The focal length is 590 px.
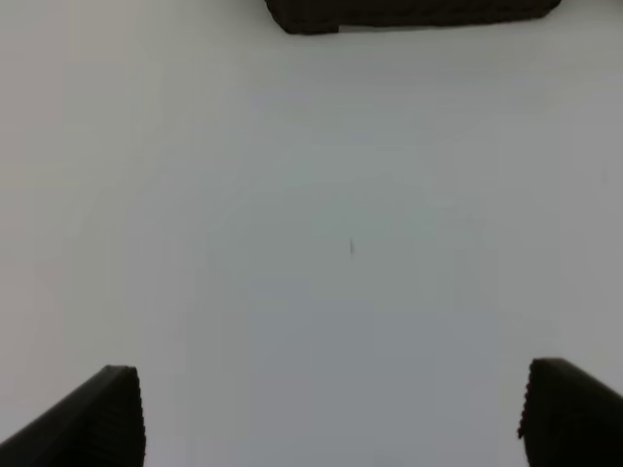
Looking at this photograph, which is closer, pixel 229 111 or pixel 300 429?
pixel 300 429

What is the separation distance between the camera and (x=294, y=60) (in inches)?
18.94

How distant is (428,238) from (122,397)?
33.0cm

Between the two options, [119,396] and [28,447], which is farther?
[119,396]

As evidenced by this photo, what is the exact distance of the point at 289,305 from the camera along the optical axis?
0.396 meters

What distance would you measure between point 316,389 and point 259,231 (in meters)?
0.117

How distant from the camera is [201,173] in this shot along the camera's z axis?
43.6 centimetres

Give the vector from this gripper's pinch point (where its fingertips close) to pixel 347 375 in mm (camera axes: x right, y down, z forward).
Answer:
(16, 57, 254)

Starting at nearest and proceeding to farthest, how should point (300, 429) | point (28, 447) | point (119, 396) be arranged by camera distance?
point (28, 447)
point (119, 396)
point (300, 429)

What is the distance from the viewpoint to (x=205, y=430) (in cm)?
36.2

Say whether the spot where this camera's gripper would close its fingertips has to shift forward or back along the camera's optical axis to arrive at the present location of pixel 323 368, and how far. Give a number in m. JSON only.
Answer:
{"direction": "forward", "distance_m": 0.255}

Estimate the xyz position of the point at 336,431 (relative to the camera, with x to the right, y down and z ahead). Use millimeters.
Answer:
(12, 119, 364)

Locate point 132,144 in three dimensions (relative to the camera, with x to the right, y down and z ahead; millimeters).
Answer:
(-137, -70, 445)

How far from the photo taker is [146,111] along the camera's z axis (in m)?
0.458

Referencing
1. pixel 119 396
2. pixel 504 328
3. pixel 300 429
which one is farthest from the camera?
pixel 504 328

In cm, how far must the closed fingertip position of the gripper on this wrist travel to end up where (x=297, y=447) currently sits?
25.5

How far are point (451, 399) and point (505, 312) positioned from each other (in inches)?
2.77

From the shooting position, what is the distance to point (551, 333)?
15.43 inches

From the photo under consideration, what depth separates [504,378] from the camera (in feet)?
1.243

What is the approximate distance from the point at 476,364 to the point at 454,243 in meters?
0.085

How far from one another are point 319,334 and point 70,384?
0.159m

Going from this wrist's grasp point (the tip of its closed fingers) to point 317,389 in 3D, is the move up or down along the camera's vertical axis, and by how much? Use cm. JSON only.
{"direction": "down", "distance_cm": 6.6}

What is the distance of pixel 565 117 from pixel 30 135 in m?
0.408

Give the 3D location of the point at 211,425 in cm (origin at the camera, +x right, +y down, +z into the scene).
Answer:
(-6.4, 11.5, 36.3)

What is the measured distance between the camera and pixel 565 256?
16.31 inches

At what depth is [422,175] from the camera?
1.442 ft

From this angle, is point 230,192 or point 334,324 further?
point 230,192
